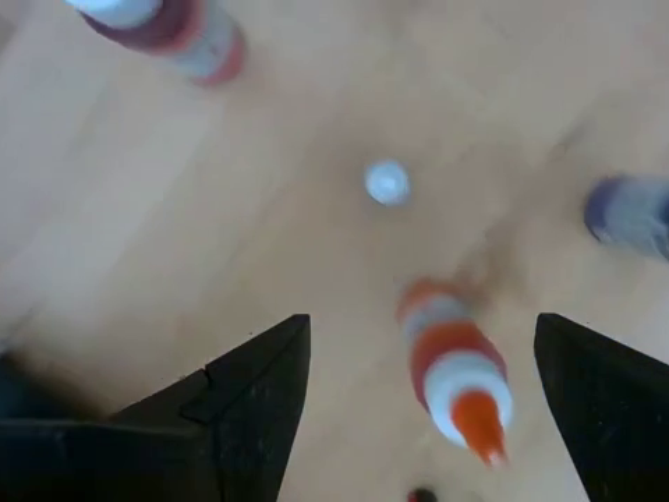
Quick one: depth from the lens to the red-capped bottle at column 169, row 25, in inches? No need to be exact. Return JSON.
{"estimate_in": 6}
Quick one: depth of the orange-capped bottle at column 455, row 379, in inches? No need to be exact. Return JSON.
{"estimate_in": 6}
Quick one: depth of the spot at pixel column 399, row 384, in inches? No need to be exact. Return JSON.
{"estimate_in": 10}
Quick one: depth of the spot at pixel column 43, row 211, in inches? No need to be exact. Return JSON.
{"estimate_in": 9}
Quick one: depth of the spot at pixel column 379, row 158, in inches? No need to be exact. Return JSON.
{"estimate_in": 9}
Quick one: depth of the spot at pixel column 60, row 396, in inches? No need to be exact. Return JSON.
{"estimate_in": 10}
